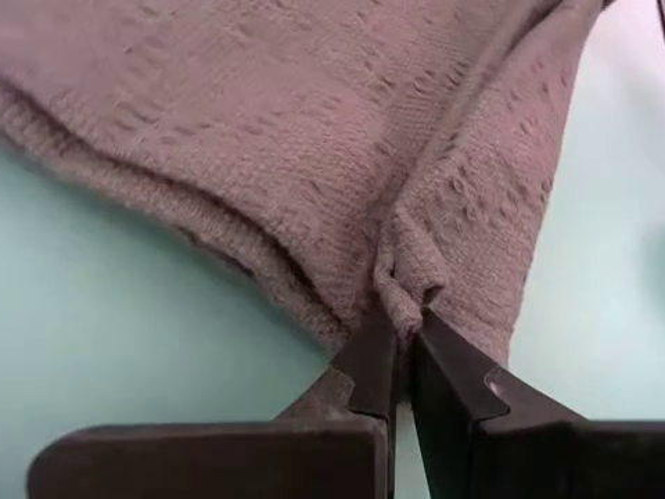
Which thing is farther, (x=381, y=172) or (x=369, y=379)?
(x=381, y=172)

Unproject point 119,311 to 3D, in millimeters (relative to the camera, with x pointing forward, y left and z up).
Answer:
(103, 47, -14)

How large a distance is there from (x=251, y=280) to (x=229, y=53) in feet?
0.206

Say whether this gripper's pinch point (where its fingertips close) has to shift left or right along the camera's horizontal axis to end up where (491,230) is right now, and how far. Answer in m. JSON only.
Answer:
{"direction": "right", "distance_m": 0.026}

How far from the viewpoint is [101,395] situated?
0.316 feet

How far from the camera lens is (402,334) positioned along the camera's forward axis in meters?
0.091

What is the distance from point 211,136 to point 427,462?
0.087 m

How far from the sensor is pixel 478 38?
0.158 metres

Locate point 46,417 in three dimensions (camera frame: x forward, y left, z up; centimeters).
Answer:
(9.2, 5.7, -3.4)

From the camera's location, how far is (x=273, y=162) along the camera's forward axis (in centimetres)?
11.4

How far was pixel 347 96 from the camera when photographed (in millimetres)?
134

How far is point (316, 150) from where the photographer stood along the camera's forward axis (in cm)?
12.1

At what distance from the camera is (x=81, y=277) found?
10.2 cm

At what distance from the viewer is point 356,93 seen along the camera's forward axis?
13.6cm

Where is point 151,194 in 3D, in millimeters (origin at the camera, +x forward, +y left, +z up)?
(103, 40, 12)

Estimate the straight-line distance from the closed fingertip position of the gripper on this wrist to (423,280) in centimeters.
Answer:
1.4

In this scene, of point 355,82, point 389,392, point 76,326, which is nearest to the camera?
point 389,392

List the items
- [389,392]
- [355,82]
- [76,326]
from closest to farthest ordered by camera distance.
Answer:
[389,392], [76,326], [355,82]

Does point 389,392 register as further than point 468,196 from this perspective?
No

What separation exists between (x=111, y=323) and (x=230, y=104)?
2.38 inches

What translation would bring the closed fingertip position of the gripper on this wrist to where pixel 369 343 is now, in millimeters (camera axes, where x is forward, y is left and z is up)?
(-24, 10, 2)

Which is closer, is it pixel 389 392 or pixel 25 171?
pixel 389 392

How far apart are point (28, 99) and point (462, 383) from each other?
10.5 centimetres

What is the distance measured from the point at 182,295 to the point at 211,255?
0.012 meters

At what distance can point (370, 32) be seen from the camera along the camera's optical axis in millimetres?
146

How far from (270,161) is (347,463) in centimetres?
8.9

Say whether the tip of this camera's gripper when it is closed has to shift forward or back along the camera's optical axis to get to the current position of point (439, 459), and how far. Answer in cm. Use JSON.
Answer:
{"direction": "back", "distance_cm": 3.5}
